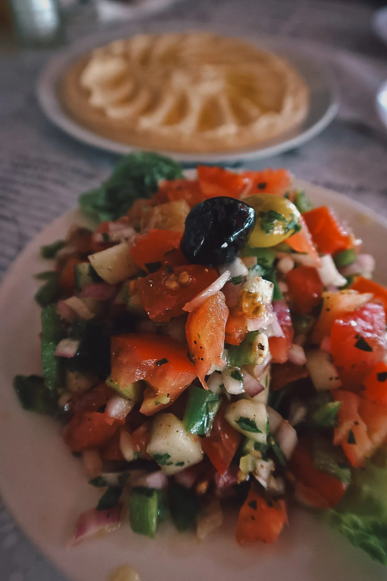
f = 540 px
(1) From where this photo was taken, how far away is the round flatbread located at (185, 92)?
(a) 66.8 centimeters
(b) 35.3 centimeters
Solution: (b)
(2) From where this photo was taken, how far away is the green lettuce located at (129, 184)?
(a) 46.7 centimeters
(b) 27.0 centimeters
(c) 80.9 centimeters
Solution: (b)
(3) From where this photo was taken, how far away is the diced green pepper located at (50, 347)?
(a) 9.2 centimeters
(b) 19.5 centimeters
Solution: (b)
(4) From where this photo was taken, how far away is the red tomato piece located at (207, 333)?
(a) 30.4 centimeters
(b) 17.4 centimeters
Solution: (b)
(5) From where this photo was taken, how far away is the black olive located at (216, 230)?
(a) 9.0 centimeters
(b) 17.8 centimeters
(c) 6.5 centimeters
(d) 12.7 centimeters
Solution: (b)
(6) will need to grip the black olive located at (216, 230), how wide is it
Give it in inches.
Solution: 0.9 inches
